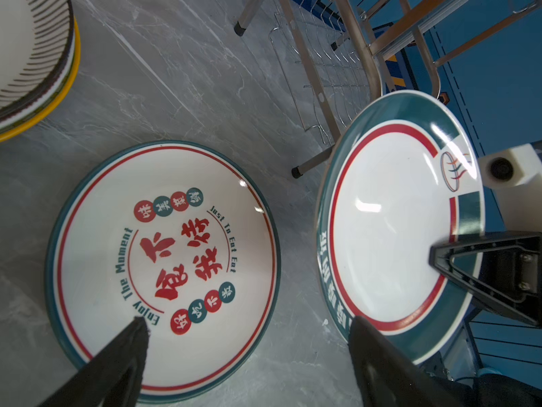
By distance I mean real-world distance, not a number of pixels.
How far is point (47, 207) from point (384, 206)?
260mm

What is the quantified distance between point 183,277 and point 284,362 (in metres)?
0.16

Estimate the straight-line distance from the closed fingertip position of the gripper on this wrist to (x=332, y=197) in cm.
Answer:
8.1

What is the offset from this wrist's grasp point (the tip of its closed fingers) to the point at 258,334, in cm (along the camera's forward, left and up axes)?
(11.9, 0.5, -6.6)

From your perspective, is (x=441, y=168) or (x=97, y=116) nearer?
(x=97, y=116)

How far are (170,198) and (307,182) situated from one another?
0.742ft

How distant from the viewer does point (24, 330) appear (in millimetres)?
136

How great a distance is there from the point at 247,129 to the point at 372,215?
0.20 metres

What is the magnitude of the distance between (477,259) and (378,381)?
0.627 ft

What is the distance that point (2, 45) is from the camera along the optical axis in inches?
5.49

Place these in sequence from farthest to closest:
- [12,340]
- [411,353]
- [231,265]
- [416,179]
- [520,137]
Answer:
[520,137]
[231,265]
[416,179]
[411,353]
[12,340]

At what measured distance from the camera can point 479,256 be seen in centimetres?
21.5

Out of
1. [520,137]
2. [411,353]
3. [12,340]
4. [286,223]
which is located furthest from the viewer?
[520,137]

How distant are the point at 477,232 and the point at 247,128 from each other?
0.876 feet

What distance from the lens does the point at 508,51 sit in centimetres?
57.5

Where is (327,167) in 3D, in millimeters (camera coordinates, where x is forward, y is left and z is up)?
(136, -32, 20)

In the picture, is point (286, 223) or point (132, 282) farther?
point (286, 223)

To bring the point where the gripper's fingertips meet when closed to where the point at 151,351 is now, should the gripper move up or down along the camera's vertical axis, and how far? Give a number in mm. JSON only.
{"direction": "down", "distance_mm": 54}

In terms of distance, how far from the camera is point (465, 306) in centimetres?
20.8

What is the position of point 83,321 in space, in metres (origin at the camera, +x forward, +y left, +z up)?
(0.137, 0.121, -0.071)

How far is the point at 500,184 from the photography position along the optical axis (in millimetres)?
236

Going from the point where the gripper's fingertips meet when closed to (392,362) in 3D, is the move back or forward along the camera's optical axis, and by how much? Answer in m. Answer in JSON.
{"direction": "back", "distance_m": 0.020}

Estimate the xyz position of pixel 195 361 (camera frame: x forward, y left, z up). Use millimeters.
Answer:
(178, 61, -118)

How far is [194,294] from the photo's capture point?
0.655 ft

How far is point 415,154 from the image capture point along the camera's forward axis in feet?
0.66

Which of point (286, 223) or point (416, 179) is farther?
point (286, 223)

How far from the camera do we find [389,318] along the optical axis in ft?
0.62
